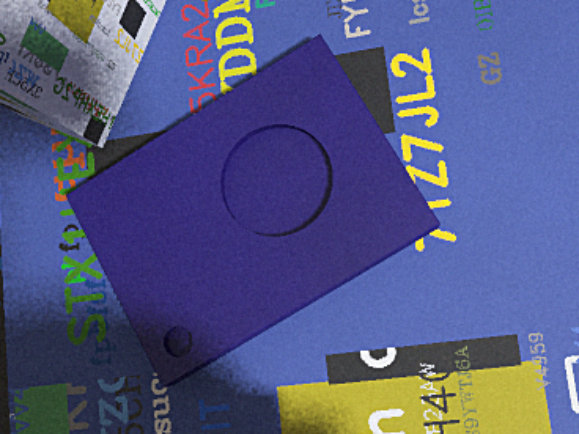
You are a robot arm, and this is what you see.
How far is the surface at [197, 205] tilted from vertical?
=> 90°.
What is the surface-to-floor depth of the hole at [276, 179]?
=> 4 millimeters.
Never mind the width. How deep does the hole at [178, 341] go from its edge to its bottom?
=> 4 millimeters.
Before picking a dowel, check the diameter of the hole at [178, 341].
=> 11 millimeters.
